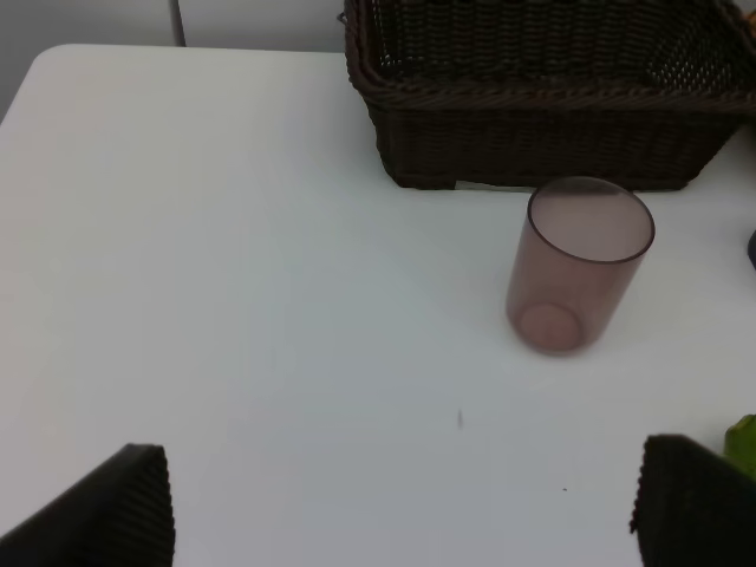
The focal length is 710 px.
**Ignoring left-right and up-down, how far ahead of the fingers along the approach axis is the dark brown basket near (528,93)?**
About 36.7 centimetres along the axis.

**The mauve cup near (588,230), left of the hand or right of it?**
Right, I think.

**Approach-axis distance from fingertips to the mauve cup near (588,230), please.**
About 29.9 centimetres, forward only.

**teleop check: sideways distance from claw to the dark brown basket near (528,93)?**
Roughly 9.0 centimetres right for the dark brown basket near (528,93).

